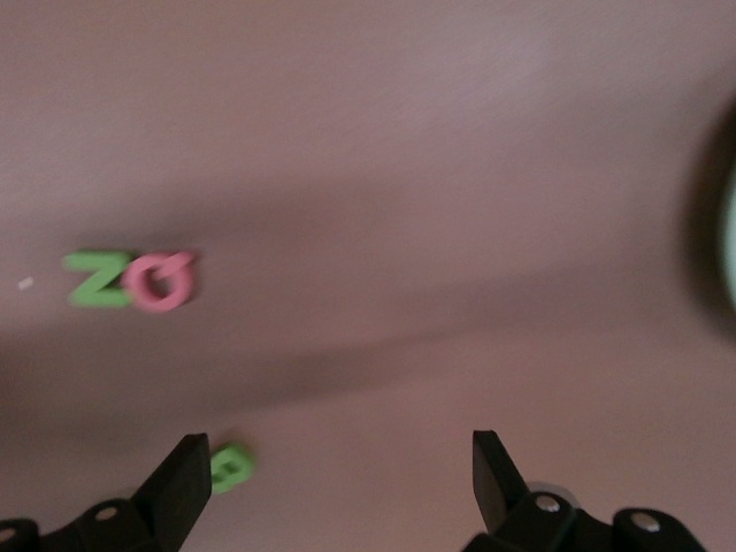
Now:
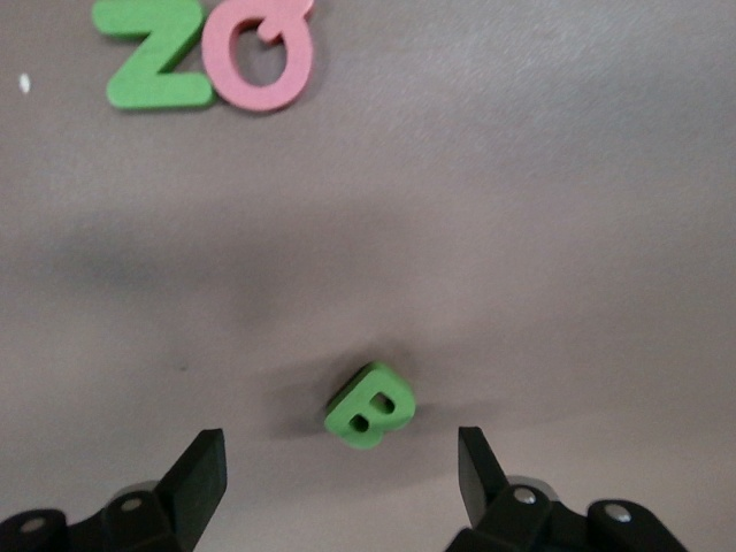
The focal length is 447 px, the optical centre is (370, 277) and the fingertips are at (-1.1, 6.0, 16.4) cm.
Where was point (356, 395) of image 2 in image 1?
[215, 462]
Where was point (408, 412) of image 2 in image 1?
[247, 473]
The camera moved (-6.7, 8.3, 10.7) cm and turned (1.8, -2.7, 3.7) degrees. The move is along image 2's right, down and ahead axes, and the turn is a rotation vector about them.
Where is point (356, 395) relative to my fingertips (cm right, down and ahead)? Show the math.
Match in image 1: (215, 462)
Lens distortion: small
With the camera's turn undone = (215, 462) rotated by (-1.8, 2.7, -3.7) degrees = (249, 485)
Disparity in x = 249 - 356 = -107 px
Pixels from centre = 249 - 370 = -121 px
Depth = (focal length * move right - pixels from centre * move ahead) / disparity = (447 * (-6.7) - (-121) * 10.7) / (-107) = (-2994.9 - (-1294.7)) / (-107) = -1700.2 / (-107) = 15.9 cm
Right of the camera = (x - centre x) * depth / focal length = (356 - 370) * 15.9 / 447 = -0.5 cm
Down from the camera = (y - centre y) * depth / focal length = (395 - 277) * 15.9 / 447 = 4.2 cm
From the fingertips = (right, down, depth) - fingertips = (-0.5, 4.2, 15.9) - (-1.1, 6.0, 16.4) = (0.6, -1.8, -0.5) cm
Between the fingers? no
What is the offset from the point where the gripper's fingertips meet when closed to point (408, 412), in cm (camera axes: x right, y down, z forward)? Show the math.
Match in image 1: (247, 473)
Lens distortion: small
With the camera's turn undone = (247, 473) rotated by (-1.8, 2.7, -3.7) degrees = (281, 495)
Disparity in x = 281 - 408 = -127 px
Pixels from centre = 281 - 370 = -89 px
Depth = (focal length * move right - pixels from centre * move ahead) / disparity = (447 * (-6.7) - (-89) * 10.7) / (-127) = (-2994.9 - (-952.3)) / (-127) = -2042.6 / (-127) = 16.1 cm
Right of the camera = (x - centre x) * depth / focal length = (408 - 370) * 16.1 / 447 = 1.4 cm
Down from the camera = (y - centre y) * depth / focal length = (412 - 277) * 16.1 / 447 = 4.9 cm
From the fingertips = (right, down, depth) - fingertips = (1.4, 4.9, 16.1) - (-1.1, 6.0, 16.4) = (2.5, -1.1, -0.3) cm
Between the fingers? maybe
